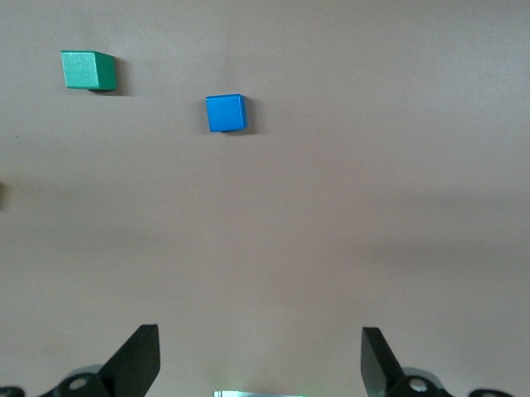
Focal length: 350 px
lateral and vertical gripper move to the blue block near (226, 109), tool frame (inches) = 2.8 left, 6.4 up
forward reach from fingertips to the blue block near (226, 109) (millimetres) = 343
